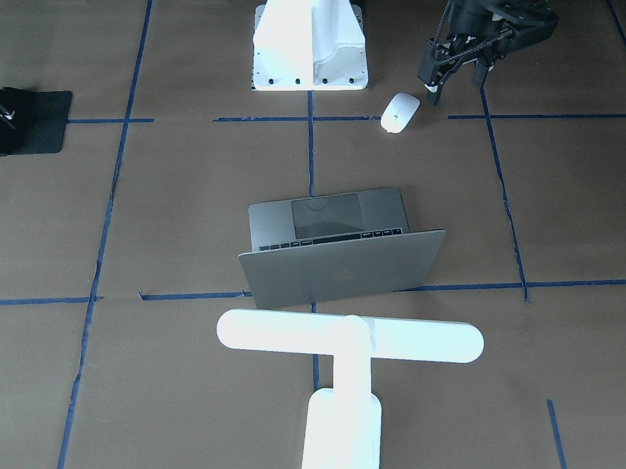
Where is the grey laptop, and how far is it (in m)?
(308, 250), 0.648 m
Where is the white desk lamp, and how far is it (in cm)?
(343, 426), 42.3 cm
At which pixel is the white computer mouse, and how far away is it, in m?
(400, 111), 0.986 m
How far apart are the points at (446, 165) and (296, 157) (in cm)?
32.2
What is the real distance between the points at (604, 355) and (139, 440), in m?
0.811
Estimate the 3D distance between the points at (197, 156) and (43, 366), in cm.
47.6
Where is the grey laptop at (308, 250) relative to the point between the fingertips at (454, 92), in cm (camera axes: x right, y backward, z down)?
-22.3, 5.3, 24.4
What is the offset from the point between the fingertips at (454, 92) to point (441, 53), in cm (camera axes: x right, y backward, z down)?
-4.4, 10.5, -1.9
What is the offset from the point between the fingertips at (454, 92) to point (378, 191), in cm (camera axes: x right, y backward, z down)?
-10.2, -22.0, 13.2
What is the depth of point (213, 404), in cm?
75.0
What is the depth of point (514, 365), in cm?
79.7
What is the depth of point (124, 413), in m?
0.739
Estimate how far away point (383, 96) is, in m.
1.029
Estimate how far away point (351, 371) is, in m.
0.438
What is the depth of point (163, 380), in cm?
75.7
